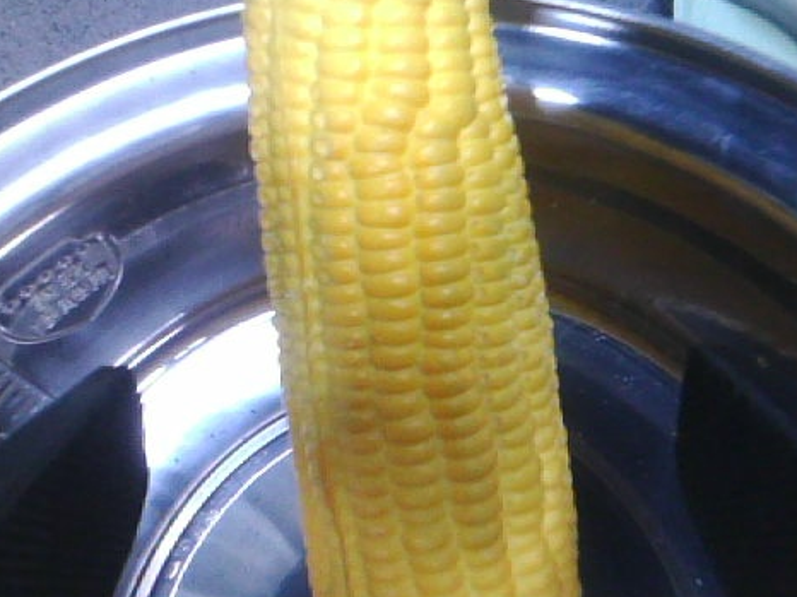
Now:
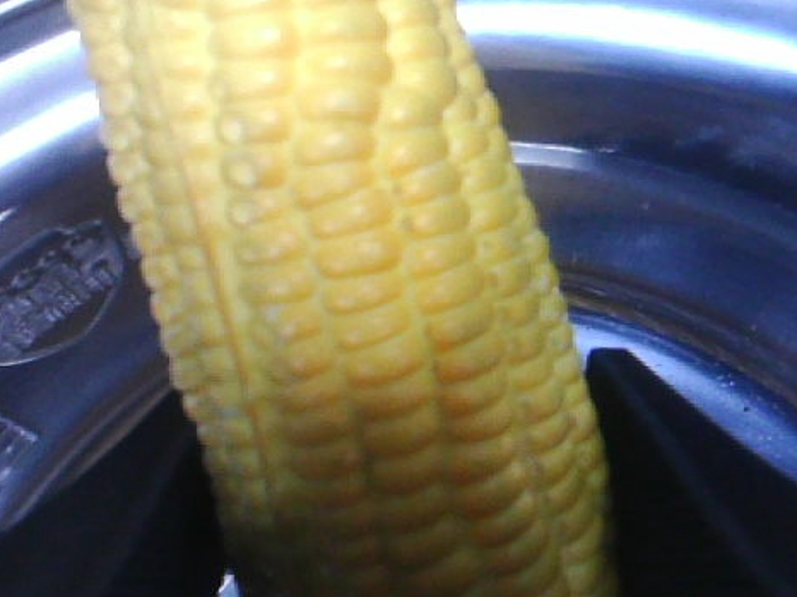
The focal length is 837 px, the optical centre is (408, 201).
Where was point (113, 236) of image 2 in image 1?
[111, 246]
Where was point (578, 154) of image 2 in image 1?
hidden
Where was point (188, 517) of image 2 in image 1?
on the gripper
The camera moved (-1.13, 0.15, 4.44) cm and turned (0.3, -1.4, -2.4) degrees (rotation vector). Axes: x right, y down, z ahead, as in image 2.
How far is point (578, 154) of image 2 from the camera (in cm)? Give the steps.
In image 1: hidden, so can't triangulate
Depth by eye ≈ 14.4 cm
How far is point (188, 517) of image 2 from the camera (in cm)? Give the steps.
In image 1: it moves with the camera, so can't triangulate
Depth by eye ≈ 7.7 cm
